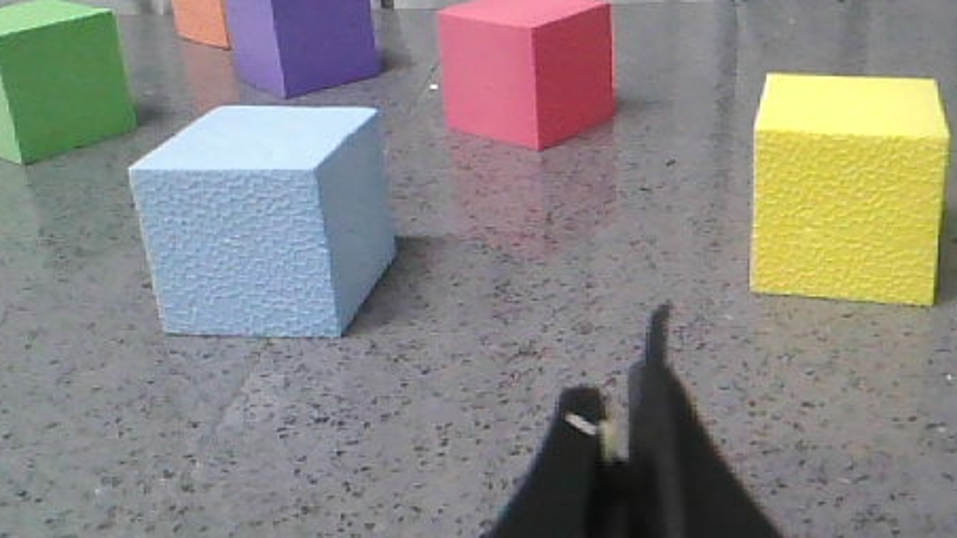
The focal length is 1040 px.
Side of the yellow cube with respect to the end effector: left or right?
Right.

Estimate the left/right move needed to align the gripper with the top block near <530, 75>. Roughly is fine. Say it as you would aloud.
Four centimetres to the left.

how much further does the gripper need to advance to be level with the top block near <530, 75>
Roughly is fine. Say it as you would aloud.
Thirty-six centimetres.

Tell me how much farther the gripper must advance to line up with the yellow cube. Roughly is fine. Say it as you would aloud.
Twenty-one centimetres.

